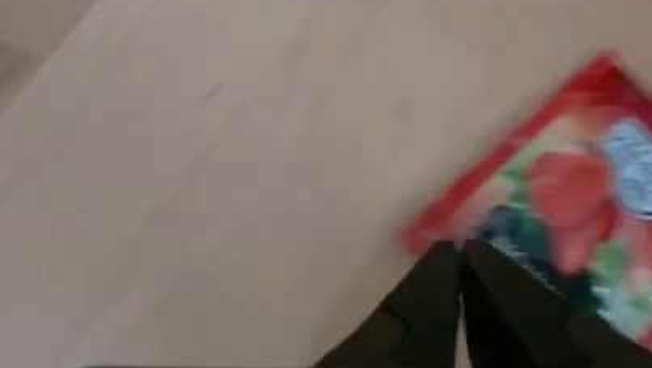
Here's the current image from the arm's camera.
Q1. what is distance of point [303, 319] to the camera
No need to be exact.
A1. 13 cm, roughly.

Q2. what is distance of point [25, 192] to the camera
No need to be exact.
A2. 13 cm, roughly.

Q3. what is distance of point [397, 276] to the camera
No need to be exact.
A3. 13 cm, roughly.

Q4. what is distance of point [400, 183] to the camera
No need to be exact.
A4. 13 cm, roughly.

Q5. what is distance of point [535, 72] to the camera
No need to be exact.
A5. 13 cm, roughly.

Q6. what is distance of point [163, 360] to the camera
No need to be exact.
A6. 13 cm, roughly.

